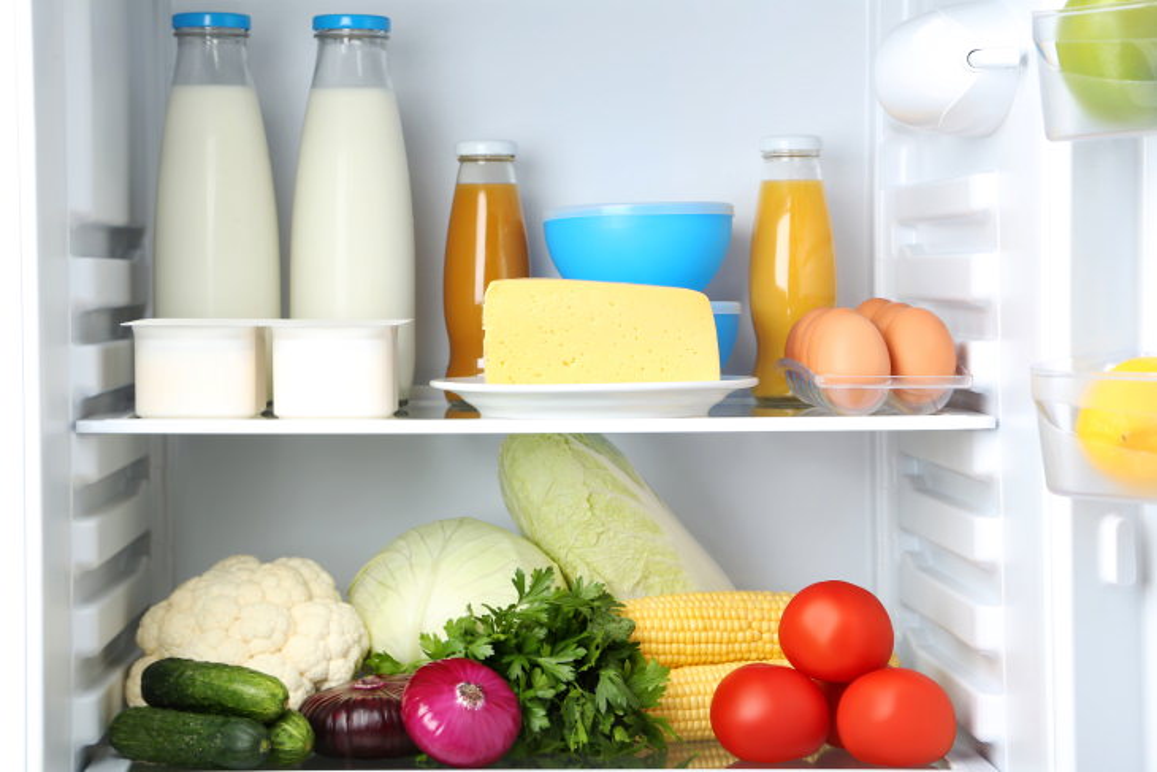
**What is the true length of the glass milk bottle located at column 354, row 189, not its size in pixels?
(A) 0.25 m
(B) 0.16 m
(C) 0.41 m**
(A)

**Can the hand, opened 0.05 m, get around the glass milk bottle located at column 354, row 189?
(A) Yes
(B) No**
(B)

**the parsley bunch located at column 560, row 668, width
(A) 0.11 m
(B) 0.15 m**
(B)

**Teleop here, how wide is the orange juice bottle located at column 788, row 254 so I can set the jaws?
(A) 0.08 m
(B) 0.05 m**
(B)

